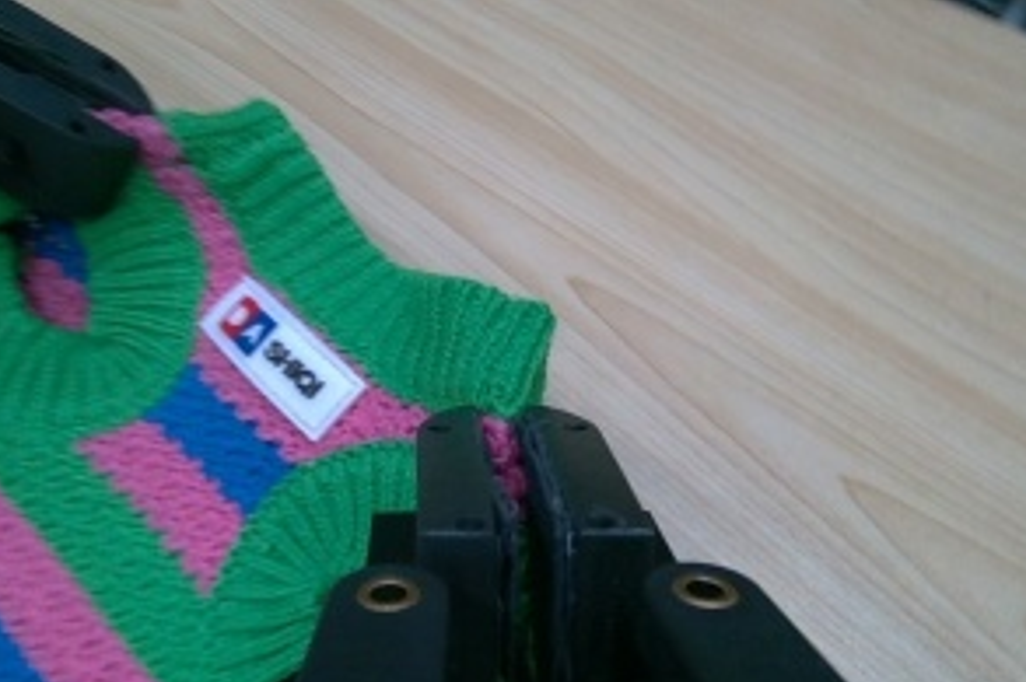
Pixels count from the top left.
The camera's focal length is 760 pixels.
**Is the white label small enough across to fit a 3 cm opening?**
yes

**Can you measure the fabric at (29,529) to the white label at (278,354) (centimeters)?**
5.3 cm

